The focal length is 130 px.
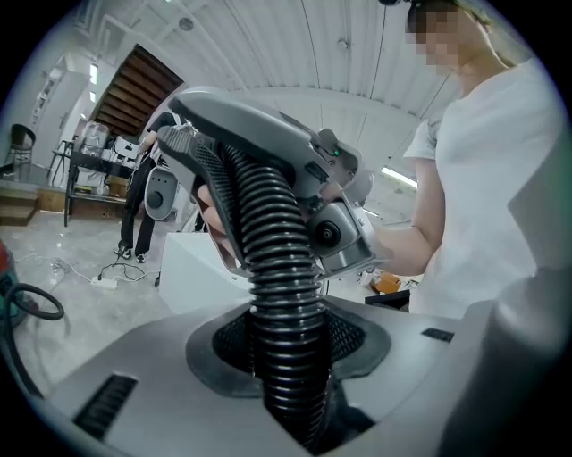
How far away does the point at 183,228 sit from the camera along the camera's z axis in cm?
91.3

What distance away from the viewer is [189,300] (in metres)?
0.731

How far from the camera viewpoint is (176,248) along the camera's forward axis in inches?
29.73

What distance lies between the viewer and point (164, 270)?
79.5 centimetres

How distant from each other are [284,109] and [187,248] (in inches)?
110.26

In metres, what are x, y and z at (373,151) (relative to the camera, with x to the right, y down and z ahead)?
(1.741, -1.582, 2.168)

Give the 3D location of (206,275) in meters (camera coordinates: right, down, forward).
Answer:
(-0.440, 0.250, 0.686)

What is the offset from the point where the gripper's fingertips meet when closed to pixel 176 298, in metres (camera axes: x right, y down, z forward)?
(-0.792, 0.437, 0.658)

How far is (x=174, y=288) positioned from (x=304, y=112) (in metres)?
3.034

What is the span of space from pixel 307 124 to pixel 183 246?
2901 millimetres

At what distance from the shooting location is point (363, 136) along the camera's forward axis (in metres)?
1.925

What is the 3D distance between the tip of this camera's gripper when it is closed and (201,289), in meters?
0.831

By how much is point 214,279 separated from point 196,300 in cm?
25.3

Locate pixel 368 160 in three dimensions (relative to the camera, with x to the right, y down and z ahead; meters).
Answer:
(1.841, -1.566, 2.501)

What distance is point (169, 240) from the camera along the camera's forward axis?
0.777 metres

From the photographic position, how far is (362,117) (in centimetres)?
154.4

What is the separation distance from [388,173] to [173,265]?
328.3 centimetres

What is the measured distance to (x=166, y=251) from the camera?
785 mm

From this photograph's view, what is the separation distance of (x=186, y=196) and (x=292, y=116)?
2682 mm

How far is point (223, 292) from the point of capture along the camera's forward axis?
65.8 cm
